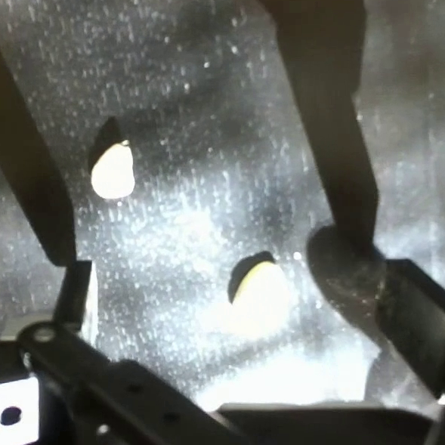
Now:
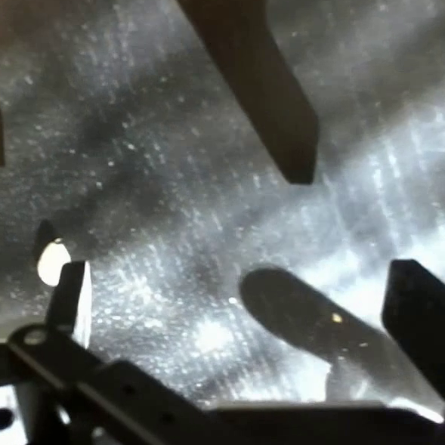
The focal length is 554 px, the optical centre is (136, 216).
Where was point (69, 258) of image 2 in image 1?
[130, 169]
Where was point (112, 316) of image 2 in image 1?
[159, 249]
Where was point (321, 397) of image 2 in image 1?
[358, 386]
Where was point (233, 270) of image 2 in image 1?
[306, 220]
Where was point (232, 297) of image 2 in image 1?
[297, 251]
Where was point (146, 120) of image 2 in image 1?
[258, 21]
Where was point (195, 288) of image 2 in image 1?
[260, 234]
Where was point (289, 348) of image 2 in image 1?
[342, 322]
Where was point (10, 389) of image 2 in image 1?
moved
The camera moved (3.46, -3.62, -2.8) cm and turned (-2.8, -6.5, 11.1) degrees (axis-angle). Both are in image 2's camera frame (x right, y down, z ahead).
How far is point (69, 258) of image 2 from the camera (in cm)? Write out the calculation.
Same point in image 1: (130, 169)
Lens distortion: small
Corrected for the turn = (130, 169) rotated by (2.8, 6.5, -11.1) degrees = (181, 137)
Disparity in y = 137 − 258 = -121 px
Pixels from centre = 137 − 216 = -79 px
Depth = (focal length × move down − pixels from centre × move ahead) / disparity = (554 × (-3.62) − (-79) × (-2.8)) / (-121) = (-2005.48 − 221.2) / (-121) = -2226.68 / (-121) = 18.4 cm
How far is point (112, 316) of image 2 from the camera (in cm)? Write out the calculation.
Same point in image 1: (159, 249)
Lens distortion: small
Corrected for the turn = (159, 249) rotated by (2.8, 6.5, -11.1) degrees = (225, 211)
Disparity in x = 225 − 112 = 113 px
Pixels from centre = 225 − 136 = 89 px
Depth = (focal length × move right − pixels from centre × move ahead) / disparity = (554 × 3.46 − 89 × (-2.8)) / 113 = (1916.84 − (-249.2)) / 113 = 2166.04 / 113 = 19.2 cm
